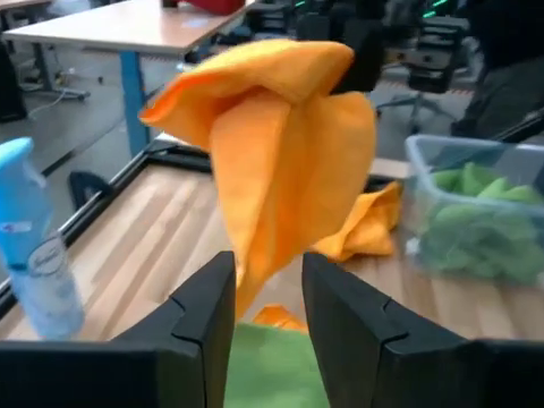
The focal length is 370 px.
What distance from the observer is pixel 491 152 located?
60.8cm

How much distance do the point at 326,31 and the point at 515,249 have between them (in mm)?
414

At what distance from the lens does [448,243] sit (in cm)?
53.9

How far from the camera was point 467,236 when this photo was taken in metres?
0.522

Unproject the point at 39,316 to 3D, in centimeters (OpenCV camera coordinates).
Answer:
(-25.7, 12.5, 38.0)

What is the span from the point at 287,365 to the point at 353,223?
28.3 centimetres

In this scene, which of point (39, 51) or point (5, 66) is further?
point (39, 51)

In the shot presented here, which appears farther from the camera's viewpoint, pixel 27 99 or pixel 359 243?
pixel 27 99

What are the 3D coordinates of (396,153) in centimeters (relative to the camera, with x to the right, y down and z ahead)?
(91.2, -37.4, 281.6)

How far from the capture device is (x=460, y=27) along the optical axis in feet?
0.930

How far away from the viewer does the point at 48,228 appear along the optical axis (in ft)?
1.119

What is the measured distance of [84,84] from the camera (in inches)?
144.13

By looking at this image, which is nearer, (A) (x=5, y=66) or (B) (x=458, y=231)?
(B) (x=458, y=231)

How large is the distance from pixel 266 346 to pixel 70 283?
0.229 metres

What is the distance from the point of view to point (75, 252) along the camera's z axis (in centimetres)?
53.5

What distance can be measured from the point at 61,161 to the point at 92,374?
2789 millimetres

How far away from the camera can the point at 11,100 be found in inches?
113.54
